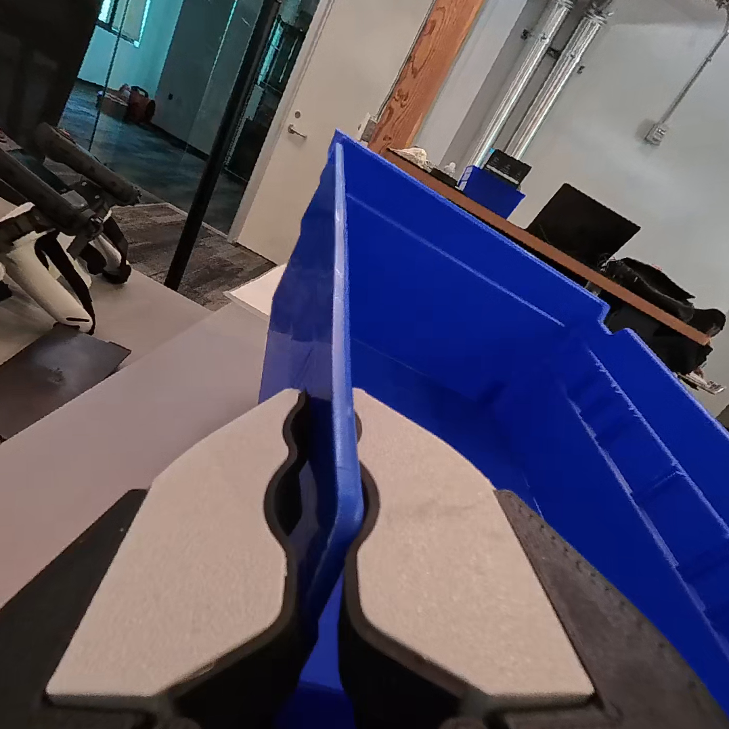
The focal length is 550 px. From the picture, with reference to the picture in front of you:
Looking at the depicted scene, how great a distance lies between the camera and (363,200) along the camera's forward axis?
326mm

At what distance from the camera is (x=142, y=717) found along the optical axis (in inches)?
2.13

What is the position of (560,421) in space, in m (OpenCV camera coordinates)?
(0.120, 0.040, 0.347)

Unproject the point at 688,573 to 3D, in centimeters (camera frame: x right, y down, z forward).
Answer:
(14.1, 9.4, 23.8)

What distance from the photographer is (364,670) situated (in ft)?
0.216

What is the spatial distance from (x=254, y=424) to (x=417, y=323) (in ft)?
0.868

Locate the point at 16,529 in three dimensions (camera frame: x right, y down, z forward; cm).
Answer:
(-11.9, 5.7, 17.1)

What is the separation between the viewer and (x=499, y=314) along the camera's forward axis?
1.208ft

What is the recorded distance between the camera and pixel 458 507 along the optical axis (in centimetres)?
8.9

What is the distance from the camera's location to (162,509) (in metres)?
0.085

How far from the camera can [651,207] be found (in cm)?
465.4

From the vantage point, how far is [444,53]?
269.5 centimetres

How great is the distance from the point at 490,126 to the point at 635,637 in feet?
15.555

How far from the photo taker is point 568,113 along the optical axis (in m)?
4.514
